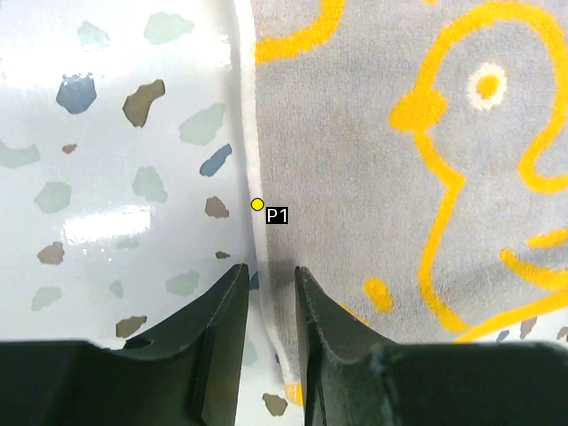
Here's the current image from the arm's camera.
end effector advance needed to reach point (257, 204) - 22 millimeters
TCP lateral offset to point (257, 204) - left 5 millimeters
